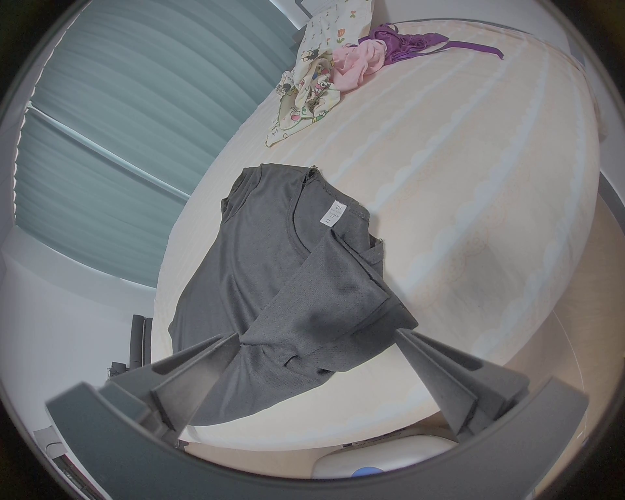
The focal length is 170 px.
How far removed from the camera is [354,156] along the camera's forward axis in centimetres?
20.4

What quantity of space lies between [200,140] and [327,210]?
5.218ft

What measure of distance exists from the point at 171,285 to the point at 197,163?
3.898 ft

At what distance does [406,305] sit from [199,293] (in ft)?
1.33

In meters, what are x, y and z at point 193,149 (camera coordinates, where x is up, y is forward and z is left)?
(0.864, 1.126, 1.017)

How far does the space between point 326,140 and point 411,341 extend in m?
0.30

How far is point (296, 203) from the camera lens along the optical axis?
0.24 meters

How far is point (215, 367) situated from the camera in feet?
0.21

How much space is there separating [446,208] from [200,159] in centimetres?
172.9

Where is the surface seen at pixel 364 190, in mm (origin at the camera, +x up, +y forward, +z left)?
(67, 178, -58)

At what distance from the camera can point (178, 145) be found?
3.422ft

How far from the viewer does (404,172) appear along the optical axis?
0.505 ft

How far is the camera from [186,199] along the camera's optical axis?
137.4cm

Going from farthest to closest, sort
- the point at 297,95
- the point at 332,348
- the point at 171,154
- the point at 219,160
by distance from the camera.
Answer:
1. the point at 171,154
2. the point at 219,160
3. the point at 297,95
4. the point at 332,348

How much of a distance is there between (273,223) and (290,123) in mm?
268

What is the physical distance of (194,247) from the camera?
50.3 cm

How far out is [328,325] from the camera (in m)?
0.13

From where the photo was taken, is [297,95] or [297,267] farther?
[297,95]

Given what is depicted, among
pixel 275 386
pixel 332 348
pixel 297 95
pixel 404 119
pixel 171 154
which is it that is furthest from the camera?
pixel 171 154

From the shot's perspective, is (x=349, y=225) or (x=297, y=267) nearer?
(x=349, y=225)

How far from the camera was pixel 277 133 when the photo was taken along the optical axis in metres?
0.36

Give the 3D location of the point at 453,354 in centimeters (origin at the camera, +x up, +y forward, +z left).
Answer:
(-4.2, 4.9, -5.7)

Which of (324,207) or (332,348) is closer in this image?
(332,348)
